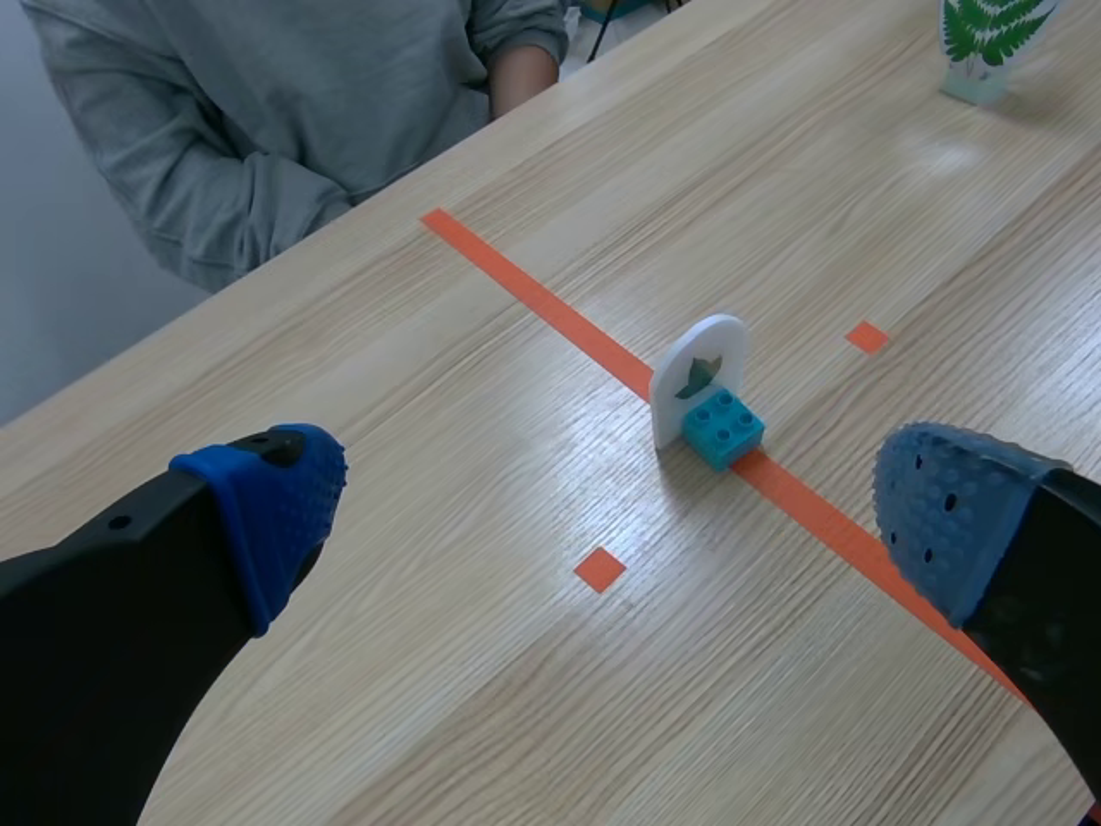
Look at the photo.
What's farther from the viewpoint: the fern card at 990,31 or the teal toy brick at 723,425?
fern card
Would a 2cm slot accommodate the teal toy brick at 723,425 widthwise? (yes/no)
No
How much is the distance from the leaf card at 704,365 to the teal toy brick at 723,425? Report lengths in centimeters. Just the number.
3.9
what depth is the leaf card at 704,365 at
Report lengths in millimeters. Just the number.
349
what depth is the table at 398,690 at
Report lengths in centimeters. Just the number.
33.8
